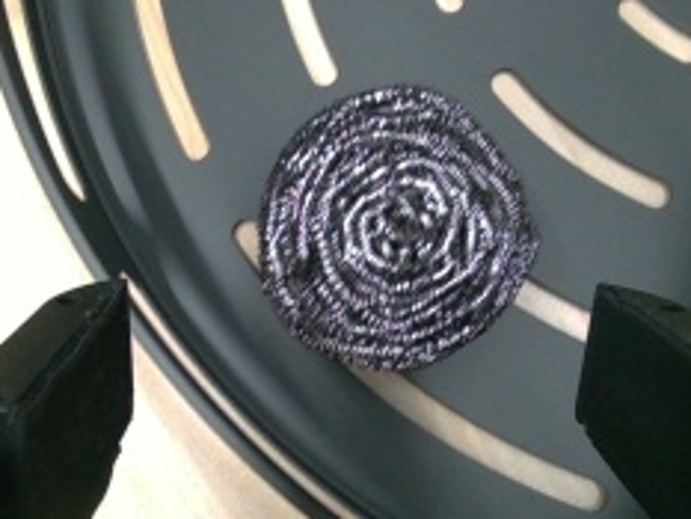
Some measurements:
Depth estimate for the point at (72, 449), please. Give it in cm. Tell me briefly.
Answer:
About 7.3 cm.
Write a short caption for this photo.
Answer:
A metallic scourer on a dark slotted tray
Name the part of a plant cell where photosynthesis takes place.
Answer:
the chloroplast
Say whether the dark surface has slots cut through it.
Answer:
yes, it does
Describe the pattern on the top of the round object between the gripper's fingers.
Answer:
shiny, rippled concentric rings
